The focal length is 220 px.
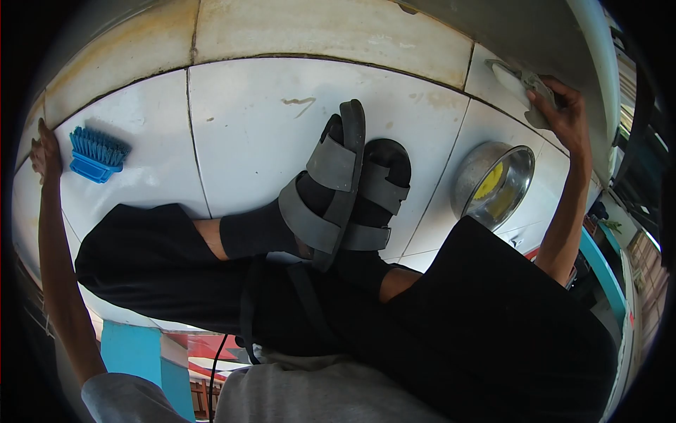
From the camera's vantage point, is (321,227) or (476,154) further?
(476,154)

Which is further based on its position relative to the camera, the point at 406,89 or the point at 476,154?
the point at 476,154

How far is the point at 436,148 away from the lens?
0.328m

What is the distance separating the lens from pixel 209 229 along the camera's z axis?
0.264 meters

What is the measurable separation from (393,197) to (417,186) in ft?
0.313

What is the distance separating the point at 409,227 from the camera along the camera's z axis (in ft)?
1.536

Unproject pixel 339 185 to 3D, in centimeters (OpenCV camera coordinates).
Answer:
(-0.4, -3.1, 21.2)

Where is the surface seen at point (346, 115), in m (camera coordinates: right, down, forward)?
(0.003, -0.089, 0.176)

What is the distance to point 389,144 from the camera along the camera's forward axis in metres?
0.278

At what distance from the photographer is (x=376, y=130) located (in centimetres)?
27.7

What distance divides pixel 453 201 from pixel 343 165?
0.274 m

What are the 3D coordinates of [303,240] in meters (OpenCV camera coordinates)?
(-0.051, 0.030, 0.275)

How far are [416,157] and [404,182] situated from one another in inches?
1.86

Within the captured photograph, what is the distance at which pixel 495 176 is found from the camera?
358mm

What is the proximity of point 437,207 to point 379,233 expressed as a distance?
173 millimetres

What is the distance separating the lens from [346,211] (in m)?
0.237

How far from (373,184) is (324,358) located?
25.5 cm

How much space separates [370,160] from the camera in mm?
286

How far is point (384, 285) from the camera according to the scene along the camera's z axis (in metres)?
0.276

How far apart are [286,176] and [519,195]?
0.498m
